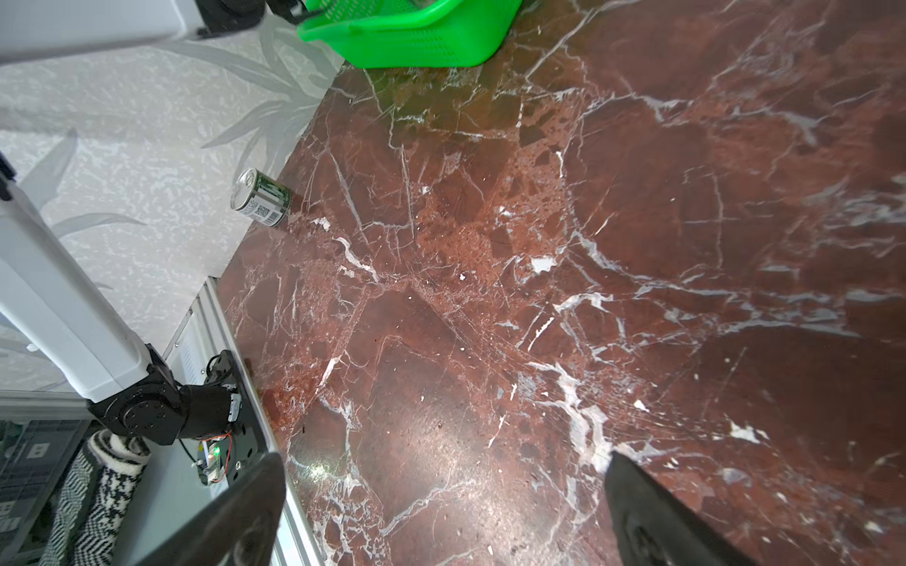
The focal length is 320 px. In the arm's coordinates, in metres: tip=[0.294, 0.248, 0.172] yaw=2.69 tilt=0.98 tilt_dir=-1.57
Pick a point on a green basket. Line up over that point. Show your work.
Green basket: pixel (366, 30)
Going straight down, the gripper lands at: (569, 442)
Gap right in the image ≈ -0.154 m
Gap up in the image ≈ 0.408 m
Image right, in the arm's axes = (cos(yaw), sin(yaw)) = (cos(2.69), sin(2.69)) = (-0.900, 0.436)
Image up, in the arm's axes = (-sin(yaw), cos(yaw)) = (-0.436, -0.900)
Move = gap right * image right + gap up * image up = -0.154 * (-0.900, 0.436) + 0.408 * (-0.436, -0.900) = (-0.039, -0.434) m
Target = tip + move = (0.294, 0.248) + (-0.039, -0.434) = (0.255, -0.186) m
Distance to move = sqrt((-0.039)^2 + (-0.434)^2) = 0.436 m
Already lined up (within 0.02 m)? 0.436 >= 0.02, so no
